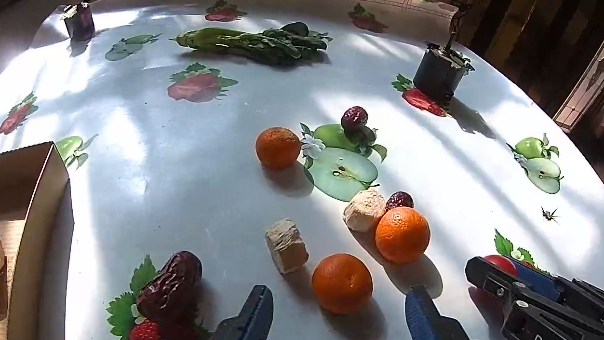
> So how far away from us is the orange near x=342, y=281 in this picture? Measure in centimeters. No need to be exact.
Depth: 15 centimeters.
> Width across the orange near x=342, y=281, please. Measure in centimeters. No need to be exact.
I'd say 3 centimeters.
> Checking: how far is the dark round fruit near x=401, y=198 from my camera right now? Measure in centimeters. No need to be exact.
Close to 20 centimeters.
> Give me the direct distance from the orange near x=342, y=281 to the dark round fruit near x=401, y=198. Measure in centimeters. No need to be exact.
It's about 8 centimeters.
